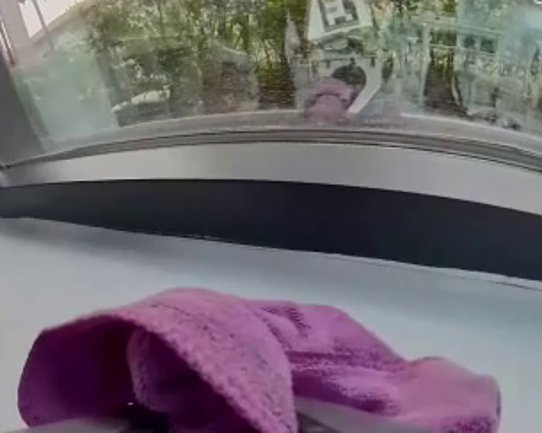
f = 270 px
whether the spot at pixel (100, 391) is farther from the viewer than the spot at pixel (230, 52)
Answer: No.
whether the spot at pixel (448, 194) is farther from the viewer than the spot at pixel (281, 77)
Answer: No.
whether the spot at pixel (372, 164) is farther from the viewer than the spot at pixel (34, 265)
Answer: No.
